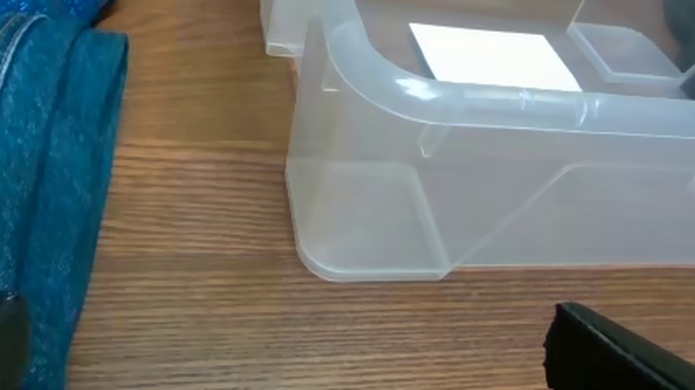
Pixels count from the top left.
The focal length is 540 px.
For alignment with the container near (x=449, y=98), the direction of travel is right.
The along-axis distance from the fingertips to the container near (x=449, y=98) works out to 7.2 centimetres.
